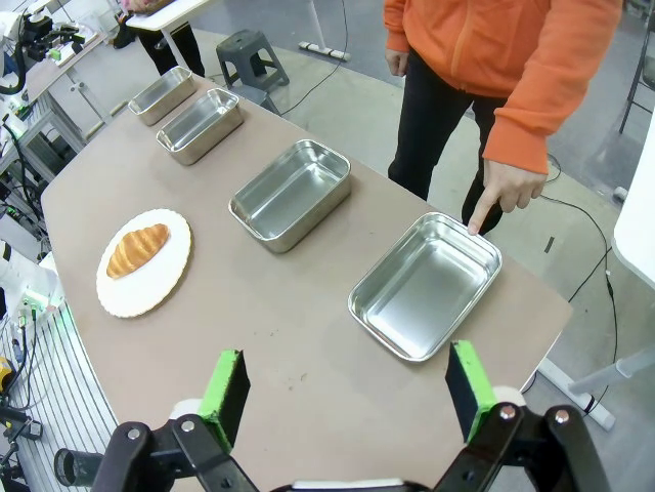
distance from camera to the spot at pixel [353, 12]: 236.7 cm
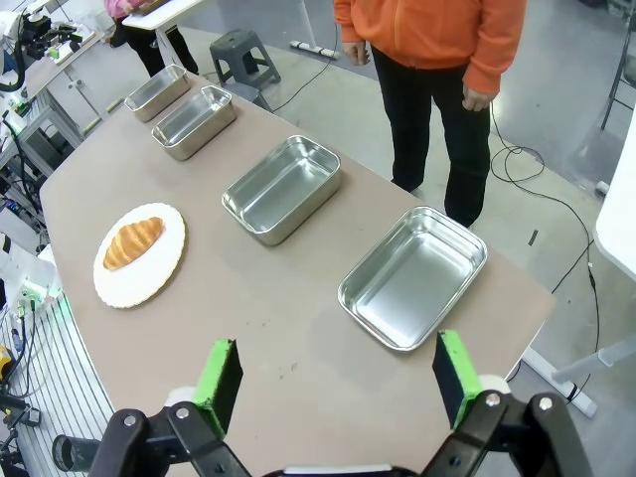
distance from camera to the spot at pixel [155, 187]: 71.5 cm
